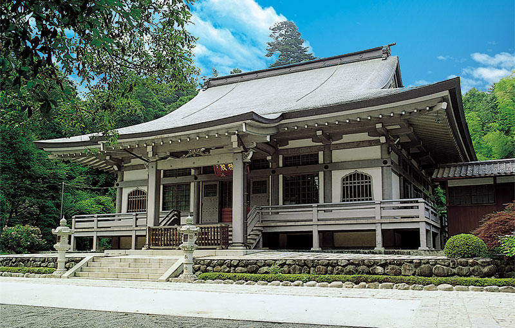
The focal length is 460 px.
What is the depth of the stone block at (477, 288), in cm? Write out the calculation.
Edges: (469, 288), (484, 289)
Actual span ≈ 30.8 cm
Apparent span = sqrt((484 - 469)^2 + (289 - 288)^2) = 15 px
Depth = focal length * actual span / apparent span = 460 * 30.8 / 15 = 944.5 cm
